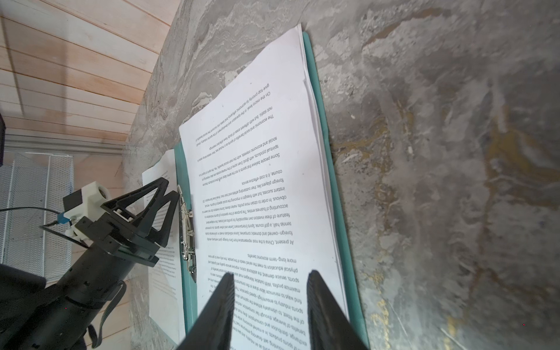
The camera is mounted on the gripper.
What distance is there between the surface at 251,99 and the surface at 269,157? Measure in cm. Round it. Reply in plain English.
approx 6 centimetres

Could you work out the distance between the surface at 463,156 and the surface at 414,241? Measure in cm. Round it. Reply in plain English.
Roughly 4 centimetres.

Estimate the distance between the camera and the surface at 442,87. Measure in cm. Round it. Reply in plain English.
I'd estimate 9 centimetres.

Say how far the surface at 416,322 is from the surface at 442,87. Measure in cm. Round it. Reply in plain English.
I get 11 centimetres.

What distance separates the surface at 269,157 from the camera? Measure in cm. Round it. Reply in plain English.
17 centimetres.

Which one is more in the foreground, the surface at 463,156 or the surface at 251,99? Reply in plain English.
The surface at 463,156, by the look of it.

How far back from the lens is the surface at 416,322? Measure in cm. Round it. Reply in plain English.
10 centimetres.

